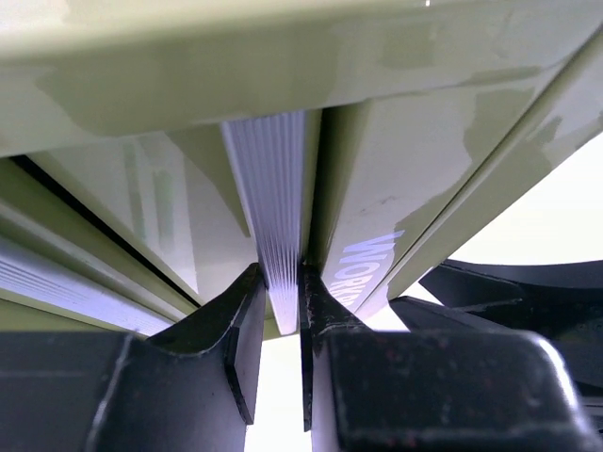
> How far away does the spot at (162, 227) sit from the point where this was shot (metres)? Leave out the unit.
0.099
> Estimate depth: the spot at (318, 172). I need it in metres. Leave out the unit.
0.087
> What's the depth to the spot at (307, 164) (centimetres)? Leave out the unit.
7.6
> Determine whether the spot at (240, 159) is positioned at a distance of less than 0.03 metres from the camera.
no
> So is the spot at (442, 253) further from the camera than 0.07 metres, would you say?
yes
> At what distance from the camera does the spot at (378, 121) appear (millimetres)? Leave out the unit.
60
